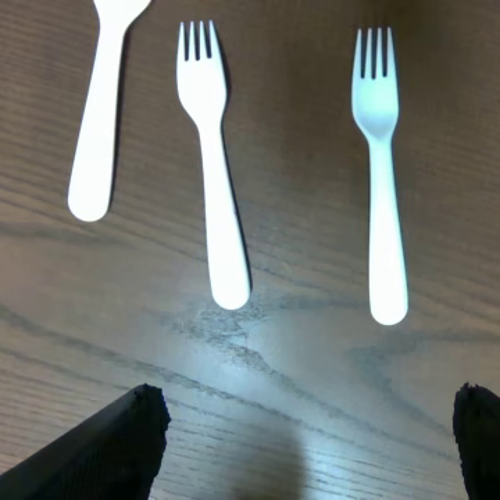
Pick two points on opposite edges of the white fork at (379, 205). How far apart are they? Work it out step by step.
Real size ~ 16.5 cm
Endpoints: (371, 30), (386, 324)
Size in the image = sqrt((386 - 371)**2 + (324 - 30)**2) = 294 px
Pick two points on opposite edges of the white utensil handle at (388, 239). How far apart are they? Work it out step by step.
Real size ~ 10.3 cm
Endpoints: (388, 145), (388, 324)
Size in the image = 324 - 145 = 179 px
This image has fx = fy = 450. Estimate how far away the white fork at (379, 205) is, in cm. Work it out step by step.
Depth = focal length * real size / size in the image = 450 * 16.5 / 294 = 25.3 cm
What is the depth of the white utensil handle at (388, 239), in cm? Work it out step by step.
Depth = focal length * real size / size in the image = 450 * 10.3 / 179 = 25.9 cm
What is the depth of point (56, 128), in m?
0.25
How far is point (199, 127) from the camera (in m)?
0.25
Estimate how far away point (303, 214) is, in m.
0.26
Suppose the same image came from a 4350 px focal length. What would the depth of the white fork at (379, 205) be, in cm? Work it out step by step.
Depth = focal length * real size / size in the image = 4350 * 16.5 / 294 = 244.1 cm
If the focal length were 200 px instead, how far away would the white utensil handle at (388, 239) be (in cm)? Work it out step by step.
Depth = focal length * real size / size in the image = 200 * 10.3 / 179 = 11.5 cm
